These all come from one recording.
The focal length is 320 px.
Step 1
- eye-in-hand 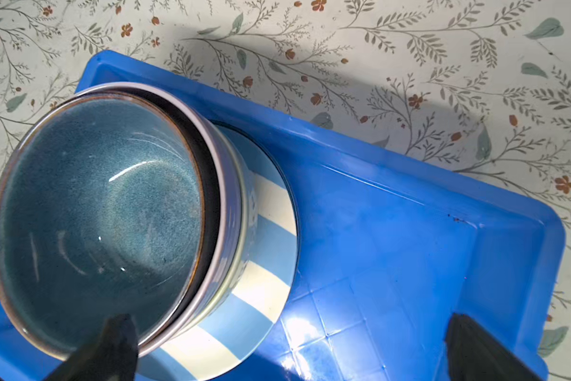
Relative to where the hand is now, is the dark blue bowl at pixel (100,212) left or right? left
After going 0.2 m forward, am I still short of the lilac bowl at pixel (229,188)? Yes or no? no
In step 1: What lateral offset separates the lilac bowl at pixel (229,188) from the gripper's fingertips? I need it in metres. left 0.034 m
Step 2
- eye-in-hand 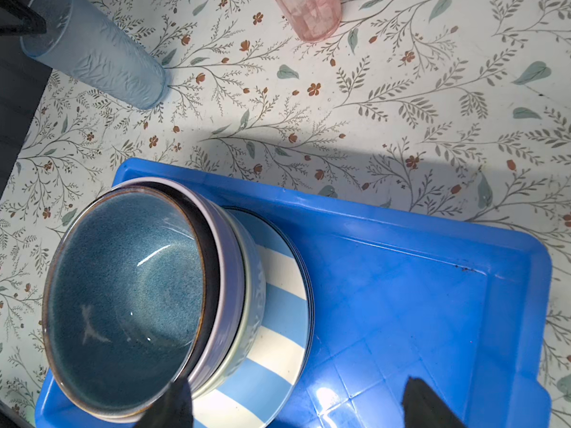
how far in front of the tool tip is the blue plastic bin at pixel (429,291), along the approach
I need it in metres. 0.163 m
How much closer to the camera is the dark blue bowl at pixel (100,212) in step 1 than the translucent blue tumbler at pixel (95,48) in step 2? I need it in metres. 0.125 m
